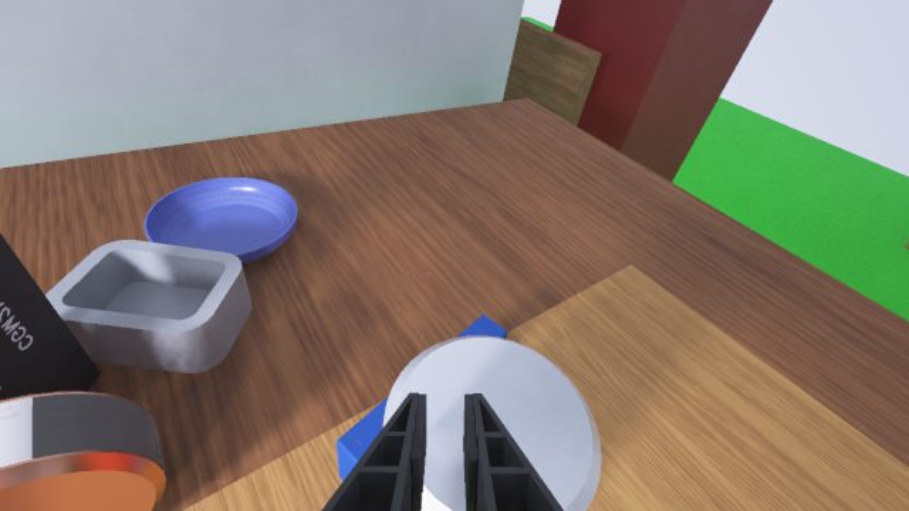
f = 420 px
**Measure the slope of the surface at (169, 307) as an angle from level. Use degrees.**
0°

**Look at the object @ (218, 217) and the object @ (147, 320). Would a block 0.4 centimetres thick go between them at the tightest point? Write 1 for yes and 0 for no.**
1

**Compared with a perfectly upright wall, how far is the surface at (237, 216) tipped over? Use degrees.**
90°

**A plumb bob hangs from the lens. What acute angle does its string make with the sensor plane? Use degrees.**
41°

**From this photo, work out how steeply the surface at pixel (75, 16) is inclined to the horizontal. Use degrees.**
90°

